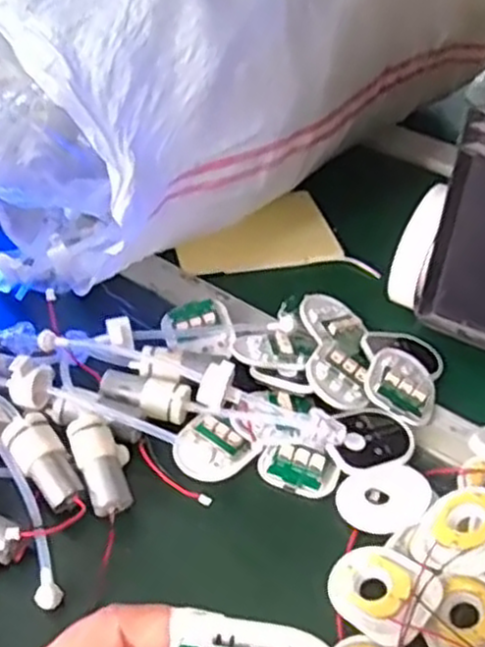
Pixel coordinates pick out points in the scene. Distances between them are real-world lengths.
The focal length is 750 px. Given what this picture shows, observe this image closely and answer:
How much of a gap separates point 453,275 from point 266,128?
0.582 feet

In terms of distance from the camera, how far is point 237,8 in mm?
561

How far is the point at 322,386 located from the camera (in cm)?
50.2

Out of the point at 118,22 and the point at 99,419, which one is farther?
the point at 118,22

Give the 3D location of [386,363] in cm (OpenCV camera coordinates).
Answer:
(9.7, 2.8, 51.9)

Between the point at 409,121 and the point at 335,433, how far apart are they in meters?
0.427

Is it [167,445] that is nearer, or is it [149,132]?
[167,445]

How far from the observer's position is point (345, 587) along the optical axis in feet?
1.369

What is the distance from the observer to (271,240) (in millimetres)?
701

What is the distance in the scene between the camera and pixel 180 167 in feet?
1.840

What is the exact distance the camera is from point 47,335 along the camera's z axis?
1.682ft

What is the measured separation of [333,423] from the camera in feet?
1.543

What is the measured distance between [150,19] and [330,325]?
0.822 ft

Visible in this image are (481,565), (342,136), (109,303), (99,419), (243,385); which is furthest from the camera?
(342,136)

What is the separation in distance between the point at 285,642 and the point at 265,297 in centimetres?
43.5

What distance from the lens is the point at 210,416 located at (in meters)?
0.497

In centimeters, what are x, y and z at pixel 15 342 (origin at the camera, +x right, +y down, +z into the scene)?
(-16.0, 1.3, 52.2)

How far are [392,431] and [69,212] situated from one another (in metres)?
0.309

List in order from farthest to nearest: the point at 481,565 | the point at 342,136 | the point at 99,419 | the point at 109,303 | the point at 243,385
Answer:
1. the point at 342,136
2. the point at 109,303
3. the point at 243,385
4. the point at 99,419
5. the point at 481,565

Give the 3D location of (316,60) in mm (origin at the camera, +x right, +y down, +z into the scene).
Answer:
(55, -200, 605)

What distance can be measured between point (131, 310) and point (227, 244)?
146 millimetres

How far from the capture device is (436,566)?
16.22 inches

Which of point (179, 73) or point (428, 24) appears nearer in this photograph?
point (179, 73)
